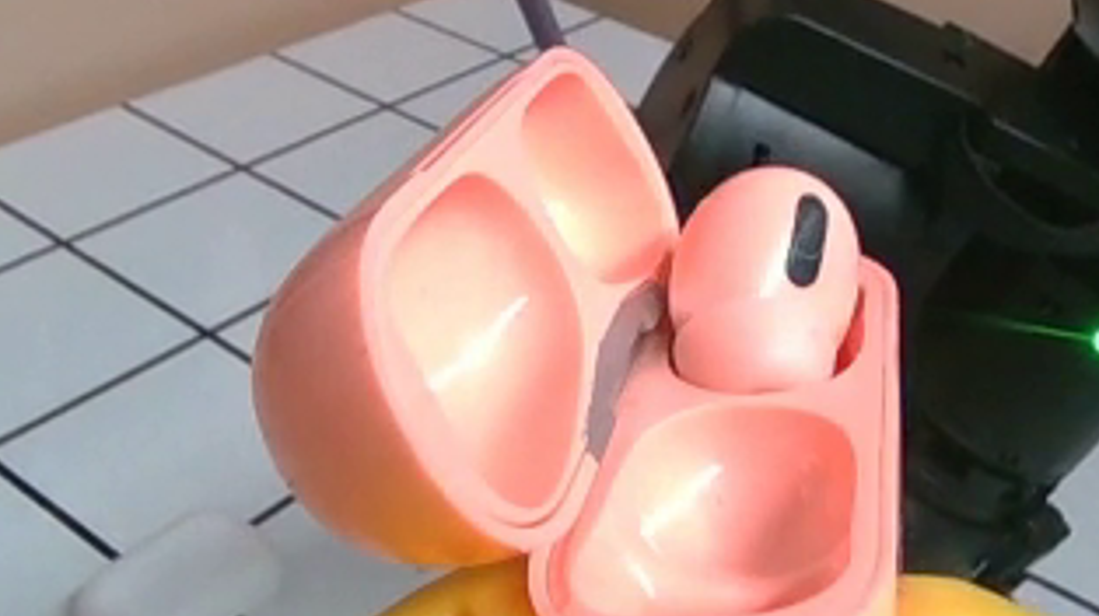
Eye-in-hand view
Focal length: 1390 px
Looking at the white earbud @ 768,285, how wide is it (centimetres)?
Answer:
The white earbud @ 768,285: about 1.5 centimetres.
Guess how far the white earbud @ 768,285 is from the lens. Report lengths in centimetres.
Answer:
About 10.5 centimetres.
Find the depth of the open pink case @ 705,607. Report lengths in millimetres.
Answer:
It's about 84 millimetres away.
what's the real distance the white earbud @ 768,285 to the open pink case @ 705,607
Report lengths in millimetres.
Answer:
Roughly 28 millimetres in a straight line.
